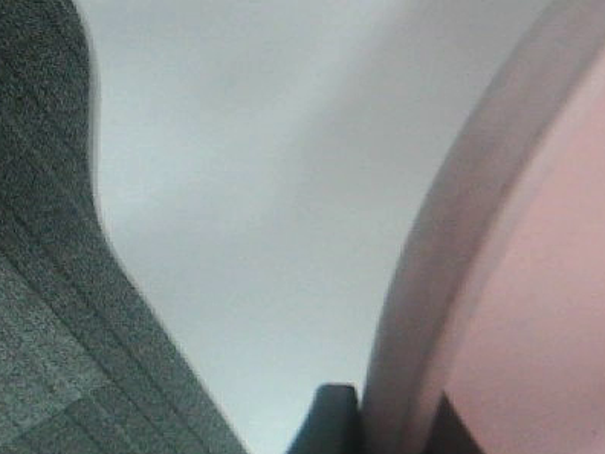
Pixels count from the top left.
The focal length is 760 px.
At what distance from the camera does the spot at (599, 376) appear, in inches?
5.2

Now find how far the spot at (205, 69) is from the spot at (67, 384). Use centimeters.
98.7

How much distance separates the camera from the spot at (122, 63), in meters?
0.172

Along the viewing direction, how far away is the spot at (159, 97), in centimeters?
17.7

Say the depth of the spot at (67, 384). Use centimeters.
108.5

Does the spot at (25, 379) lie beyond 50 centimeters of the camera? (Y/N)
Y

